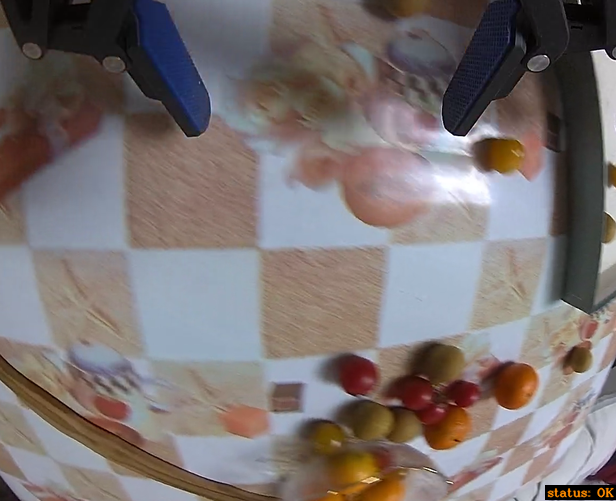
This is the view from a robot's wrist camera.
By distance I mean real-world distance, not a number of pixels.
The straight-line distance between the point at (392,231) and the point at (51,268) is 18.7cm.
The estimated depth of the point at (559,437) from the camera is 30.6cm.
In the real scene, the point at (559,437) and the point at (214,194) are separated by 51.9cm, point to point.
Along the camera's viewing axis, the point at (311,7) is 12.7cm out.
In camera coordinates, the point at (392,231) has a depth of 16.7cm.
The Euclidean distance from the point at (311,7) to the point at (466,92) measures 9.3cm.
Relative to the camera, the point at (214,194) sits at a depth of 14.6cm.
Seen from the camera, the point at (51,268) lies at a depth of 13.9cm.
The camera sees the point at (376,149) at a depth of 15.3cm.
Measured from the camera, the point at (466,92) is 8.5cm away.
